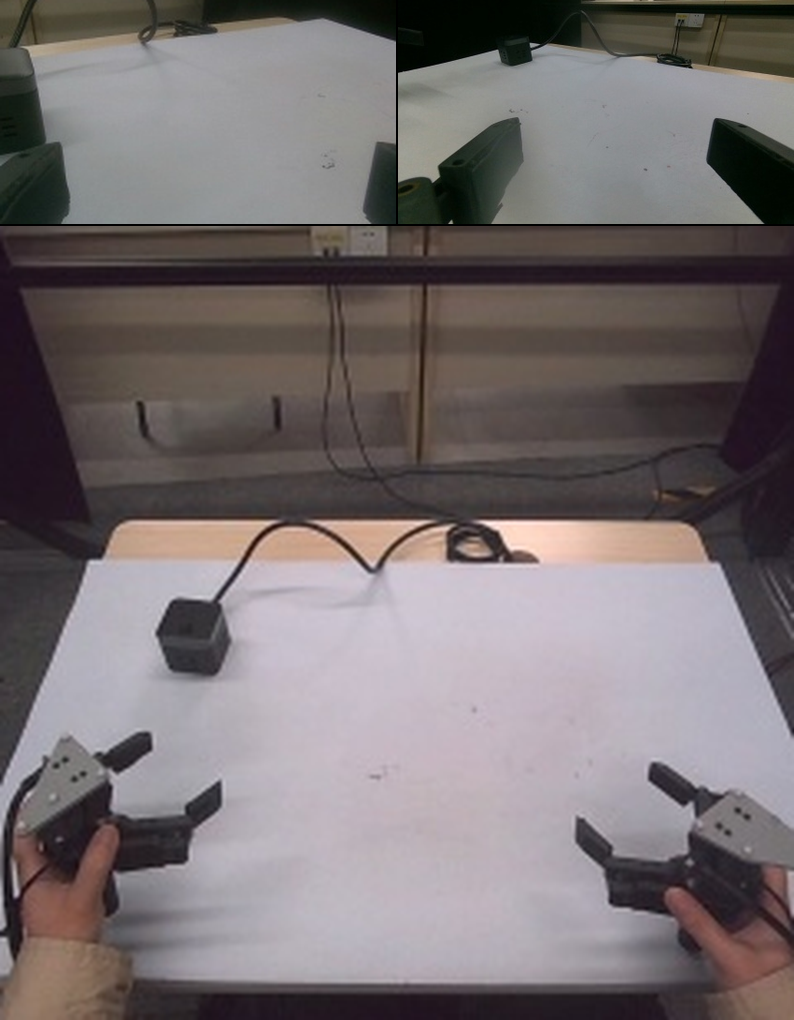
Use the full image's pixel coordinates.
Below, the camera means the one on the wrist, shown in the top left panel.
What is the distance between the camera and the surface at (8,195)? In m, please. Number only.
0.062
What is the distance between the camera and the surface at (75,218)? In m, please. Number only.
0.180
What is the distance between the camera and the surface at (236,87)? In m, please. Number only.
0.362
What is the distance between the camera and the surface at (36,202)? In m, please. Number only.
0.070
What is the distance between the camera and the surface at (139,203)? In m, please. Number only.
0.197
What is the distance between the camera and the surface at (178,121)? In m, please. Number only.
0.287
